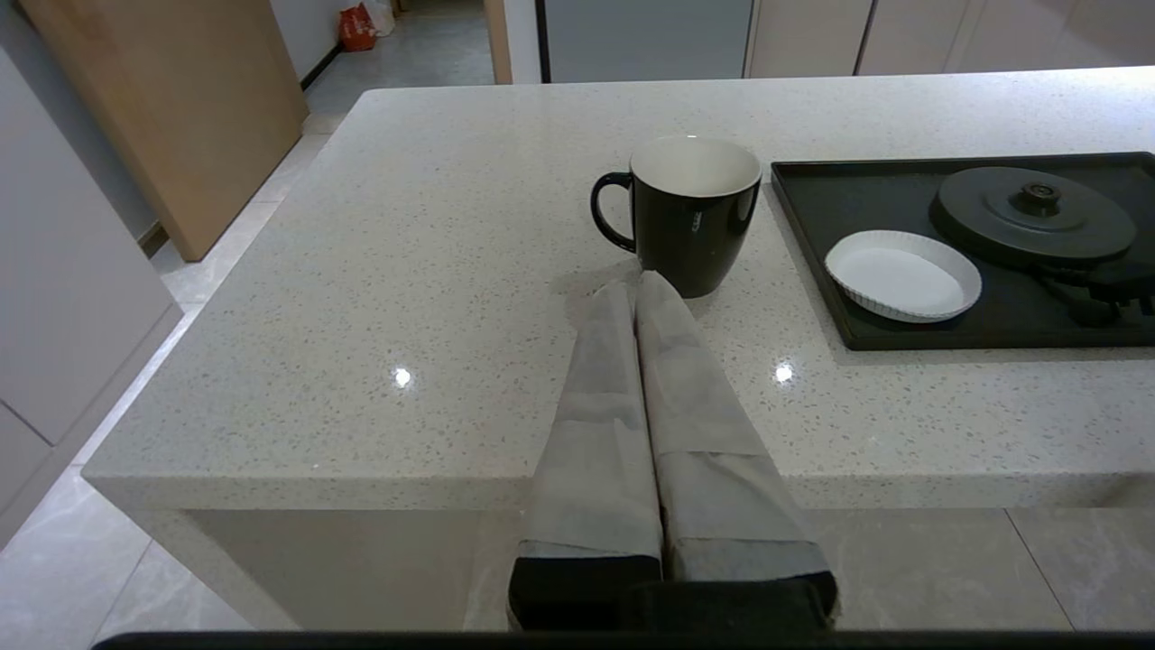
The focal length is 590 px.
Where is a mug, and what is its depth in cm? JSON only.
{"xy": [693, 213], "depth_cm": 38.2}
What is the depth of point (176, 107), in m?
1.945
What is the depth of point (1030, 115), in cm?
66.2
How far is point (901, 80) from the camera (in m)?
0.753
